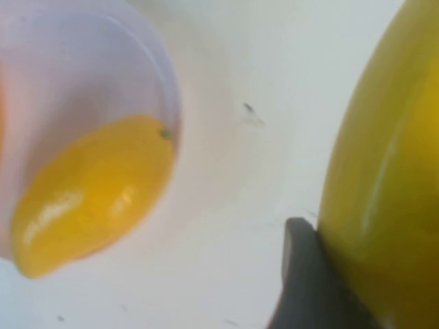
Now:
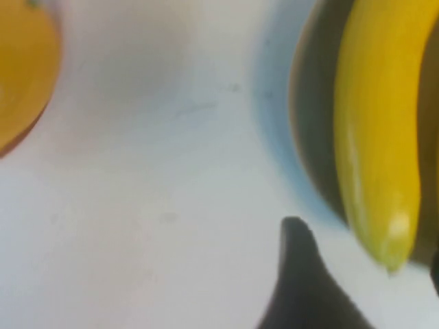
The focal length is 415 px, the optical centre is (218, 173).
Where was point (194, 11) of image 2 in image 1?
[290, 143]
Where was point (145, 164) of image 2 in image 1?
[227, 269]
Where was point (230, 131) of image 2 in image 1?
hidden
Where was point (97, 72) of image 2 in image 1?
[195, 182]
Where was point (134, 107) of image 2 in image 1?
[224, 217]
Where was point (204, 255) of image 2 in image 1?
out of view
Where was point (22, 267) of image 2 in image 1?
out of view
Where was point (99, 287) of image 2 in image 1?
out of view
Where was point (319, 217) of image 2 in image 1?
out of view
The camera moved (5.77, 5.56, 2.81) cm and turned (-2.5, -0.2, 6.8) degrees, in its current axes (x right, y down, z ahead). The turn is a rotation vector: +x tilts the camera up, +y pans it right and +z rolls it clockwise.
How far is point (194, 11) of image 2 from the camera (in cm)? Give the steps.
Same point in image 1: (290, 143)
Lens distortion: small
With the camera's turn undone = (290, 143) rotated by (2.5, 0.2, -6.8) degrees = (287, 116)
Parallax in y = 116 − 11 = 105 px
Pixels from centre = 116 − 173 = -57 px
Depth = (focal length × move down − pixels from centre × move ahead) / parallax = (415 × 5.56 − (-57) × 2.81) / 105 = (2307.4 − (-160.17)) / 105 = 2467.57 / 105 = 23.5 cm
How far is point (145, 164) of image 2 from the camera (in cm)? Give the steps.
Same point in image 1: (227, 269)
Lens distortion: small
With the camera's turn undone = (227, 269) rotated by (2.5, 0.2, -6.8) degrees = (238, 248)
Parallax in x = 238 − 145 = 93 px
Pixels from centre = 238 − 218 = 20 px
Depth = (focal length × move right − pixels from centre × move ahead) / parallax = (415 × 5.77 − 20 × 2.81) / 93 = (2394.55 − 56.2) / 93 = 2338.35 / 93 = 25.1 cm
